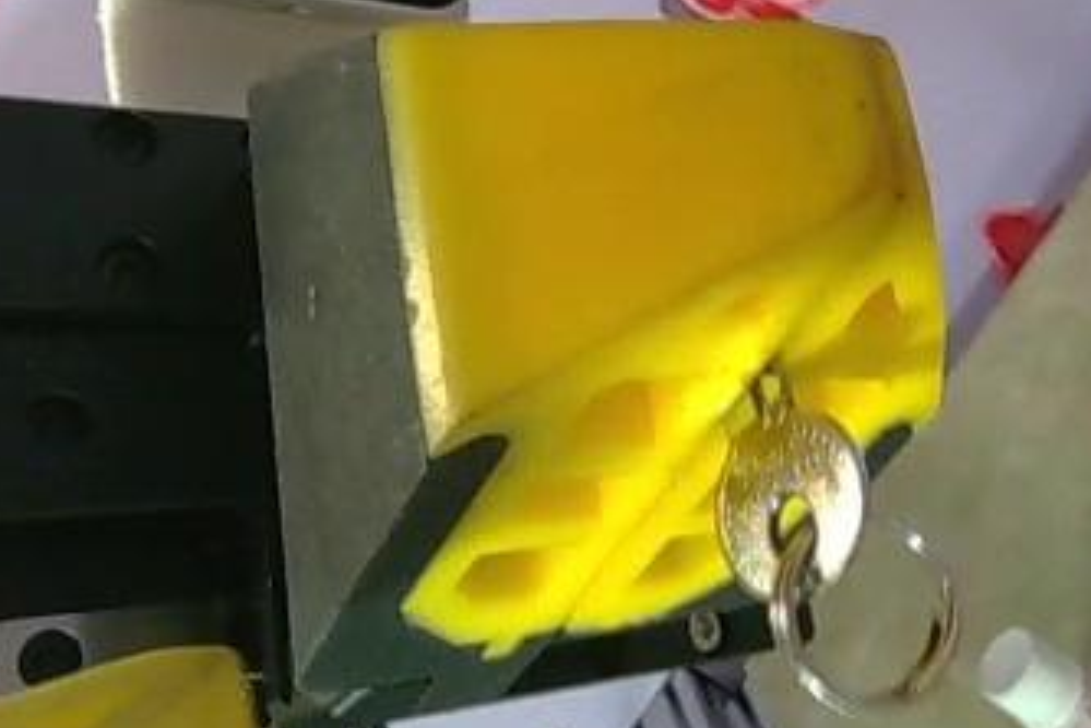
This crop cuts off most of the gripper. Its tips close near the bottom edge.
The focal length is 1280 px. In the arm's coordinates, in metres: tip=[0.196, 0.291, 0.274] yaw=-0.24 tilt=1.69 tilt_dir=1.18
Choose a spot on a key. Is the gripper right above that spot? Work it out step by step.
Key: pixel (781, 490)
Where the gripper would land: (688, 695)
Offset right in the image ~ 0.014 m
Offset up in the image ~ 0.010 m
Image right, in the arm's axes = (cos(yaw), sin(yaw)) = (cos(-0.24), sin(-0.24)) = (0.971, -0.238)
Image up, in the arm's axes = (-sin(yaw), cos(yaw)) = (0.238, 0.971)
Move = offset right * image right + offset up * image up = 0.014 * (0.971, -0.238) + 0.010 * (0.238, 0.971) = (0.016, 0.006) m
Goal = tip + move = (0.196, 0.291) + (0.016, 0.006) = (0.212, 0.297) m
Length of the move = sqrt(0.016**2 + 0.006**2) = 0.017 m
Lined up (within 0.02 m)? 0.017 < 0.02, so yes
